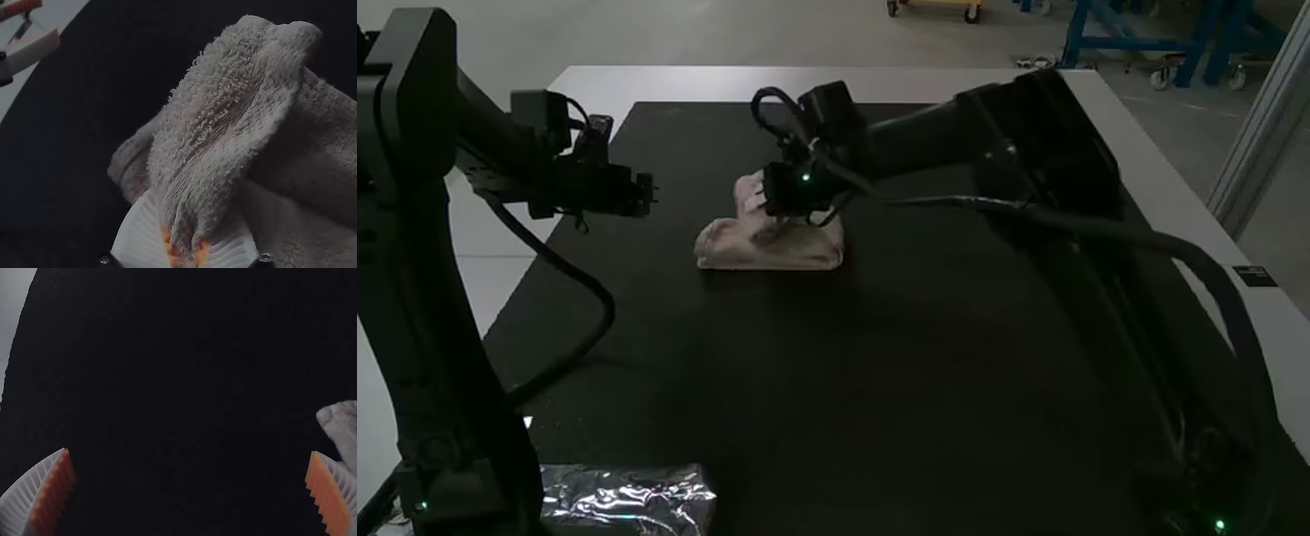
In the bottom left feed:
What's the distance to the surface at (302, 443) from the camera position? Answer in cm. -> The depth is 21.2 cm.
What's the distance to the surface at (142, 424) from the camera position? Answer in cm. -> The depth is 22.1 cm.
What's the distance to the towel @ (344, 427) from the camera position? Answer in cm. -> The depth is 21.6 cm.
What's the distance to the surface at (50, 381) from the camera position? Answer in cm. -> The depth is 24.1 cm.
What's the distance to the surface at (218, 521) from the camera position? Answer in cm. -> The depth is 18.8 cm.
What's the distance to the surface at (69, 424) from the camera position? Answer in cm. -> The depth is 22.1 cm.
